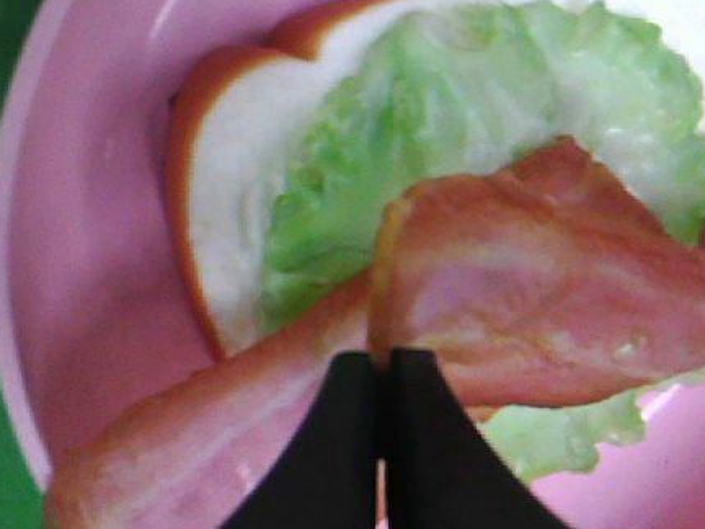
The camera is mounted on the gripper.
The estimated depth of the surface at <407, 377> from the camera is 11 cm.
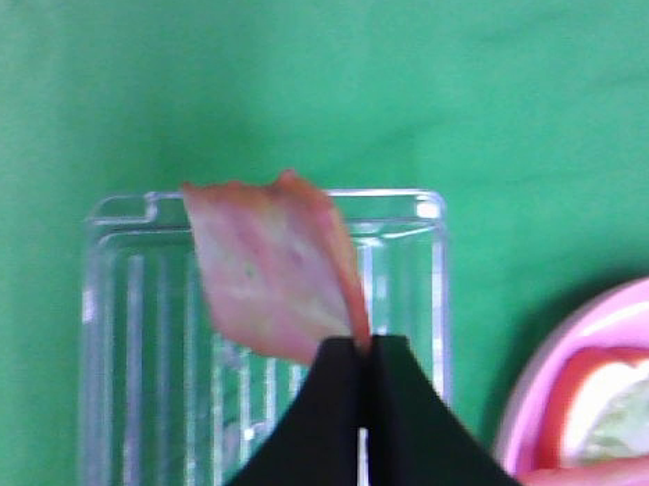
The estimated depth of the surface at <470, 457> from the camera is 8 cm.
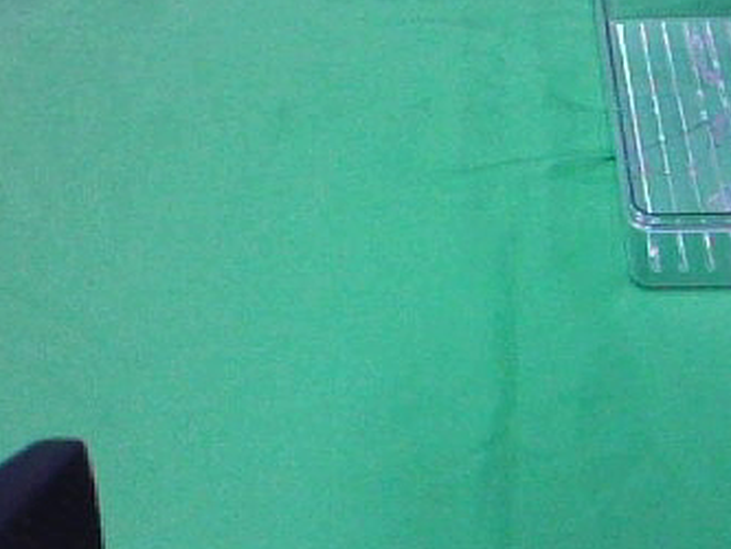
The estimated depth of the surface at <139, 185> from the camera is 49 cm.
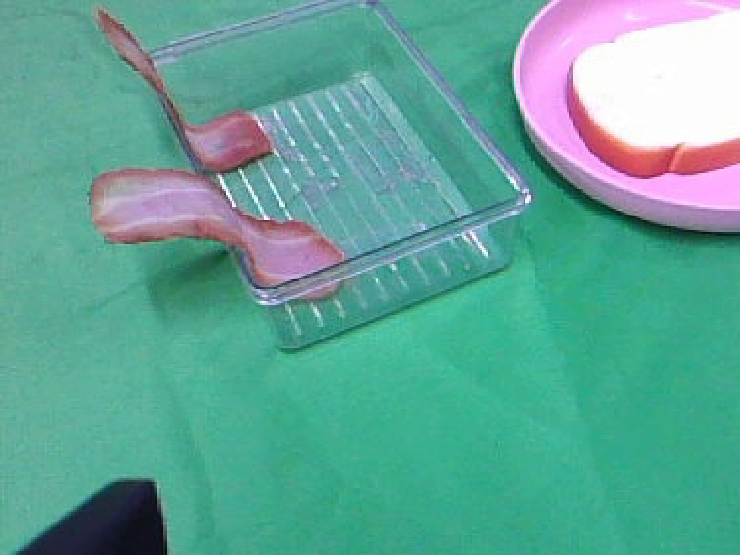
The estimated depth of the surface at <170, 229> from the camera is 41 cm.
